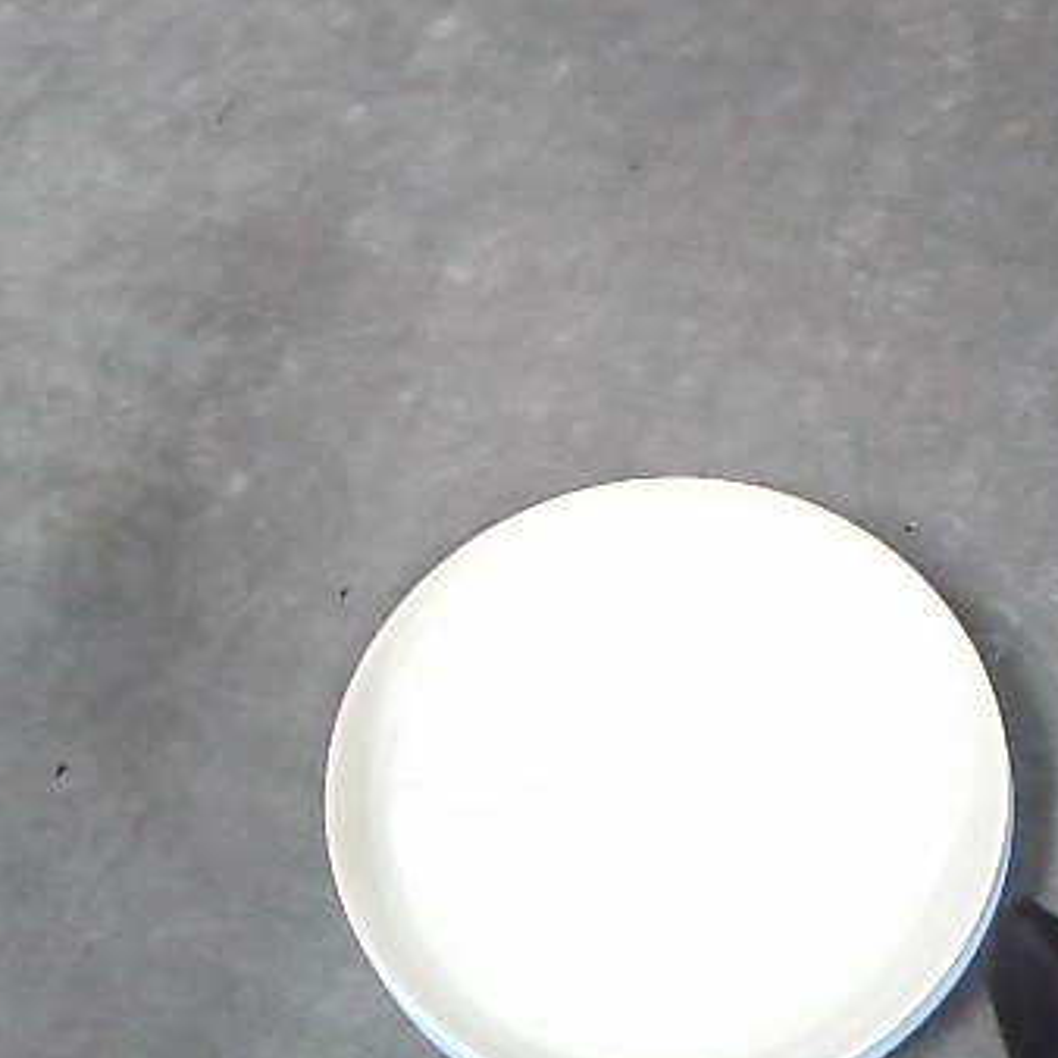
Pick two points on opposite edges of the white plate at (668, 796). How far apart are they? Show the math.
Real size ~ 20.6 cm
Edges: (327, 802), (1009, 802)
Apparent size = 1009 - 327 = 682 px
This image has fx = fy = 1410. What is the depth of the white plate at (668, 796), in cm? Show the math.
Distance from the camera = focal length * real size / apparent size = 1410 * 20.6 / 682 = 42.6 cm
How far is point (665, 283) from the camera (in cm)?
57.2
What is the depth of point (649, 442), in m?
0.529
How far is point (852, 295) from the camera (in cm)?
54.3
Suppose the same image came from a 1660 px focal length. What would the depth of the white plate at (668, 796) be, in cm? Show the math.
Distance from the camera = focal length * real size / apparent size = 1660 * 20.6 / 682 = 50.1 cm
